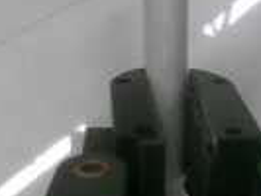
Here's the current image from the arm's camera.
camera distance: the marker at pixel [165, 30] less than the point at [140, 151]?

No.

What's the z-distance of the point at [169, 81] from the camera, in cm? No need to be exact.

Somewhere near 10 cm.

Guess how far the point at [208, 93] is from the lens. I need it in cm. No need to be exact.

Around 10 cm.

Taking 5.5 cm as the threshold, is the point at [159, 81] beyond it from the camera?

Yes.

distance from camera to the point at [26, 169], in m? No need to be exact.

0.12 m.

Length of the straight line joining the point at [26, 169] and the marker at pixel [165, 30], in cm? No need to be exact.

Somewhere around 6 cm.

